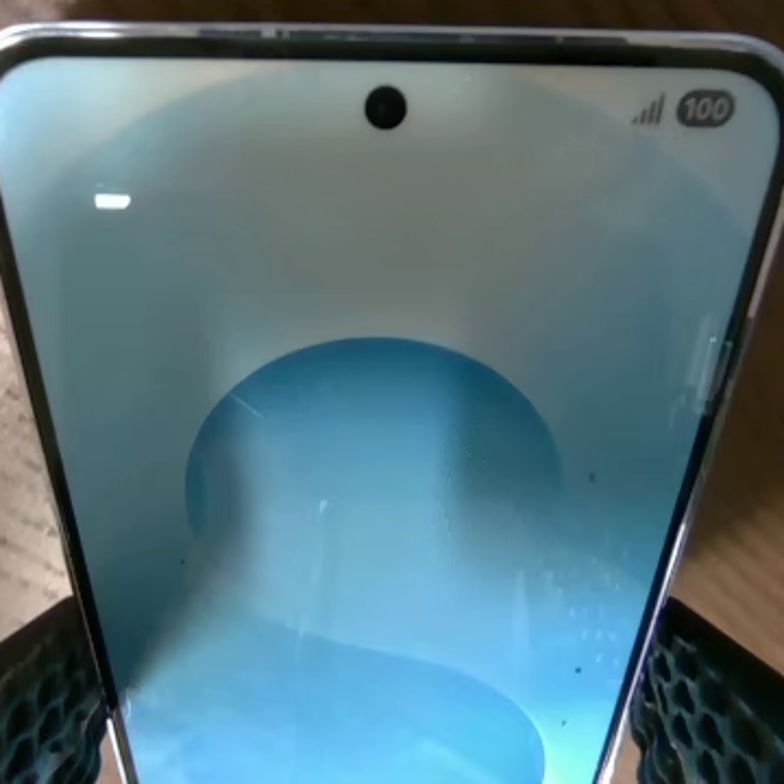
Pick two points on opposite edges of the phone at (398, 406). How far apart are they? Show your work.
Real size ≈ 6.6 cm
Opposite edges: (30, 402), (720, 410)
Size in the image = √((720 − 30)² + (410 − 402)²) = 690 px
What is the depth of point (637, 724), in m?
0.09
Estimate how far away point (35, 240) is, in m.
0.06
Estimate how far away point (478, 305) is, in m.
0.06
